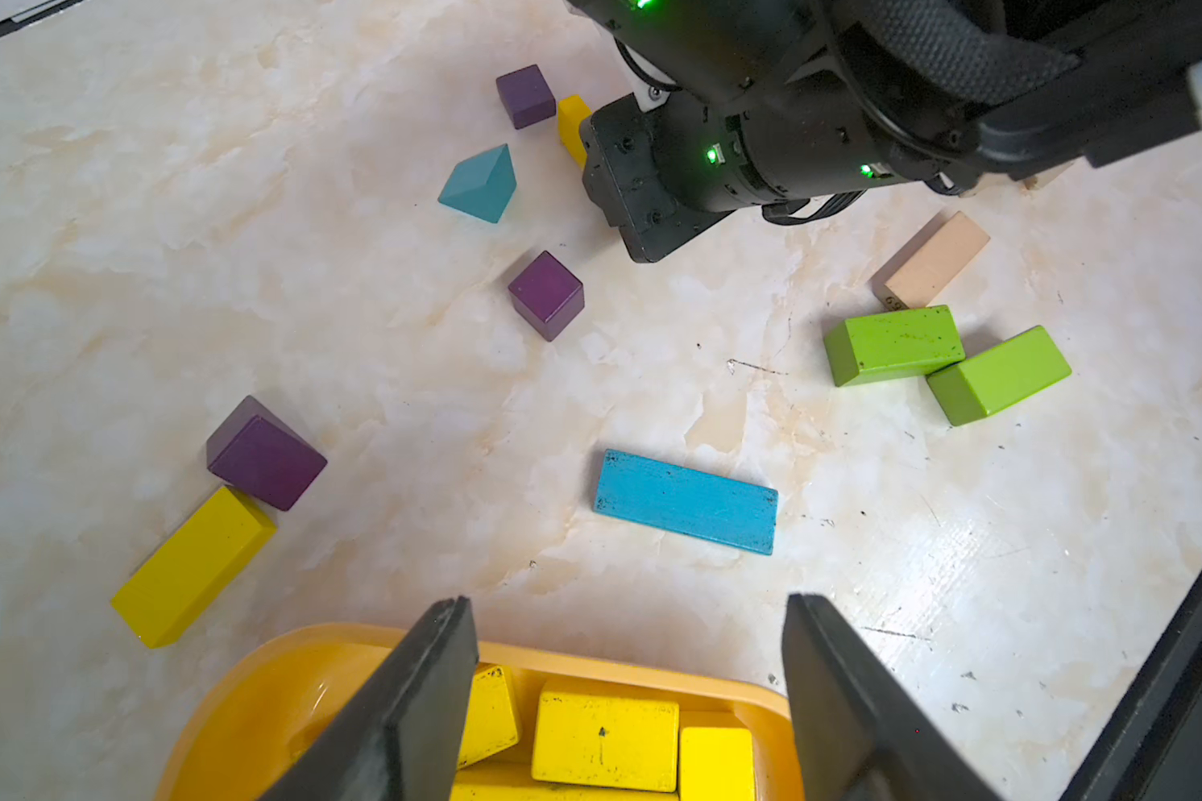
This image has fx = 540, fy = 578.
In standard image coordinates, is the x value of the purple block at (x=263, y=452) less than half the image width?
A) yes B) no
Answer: A
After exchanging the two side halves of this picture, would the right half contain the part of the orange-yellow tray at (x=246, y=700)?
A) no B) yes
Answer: B
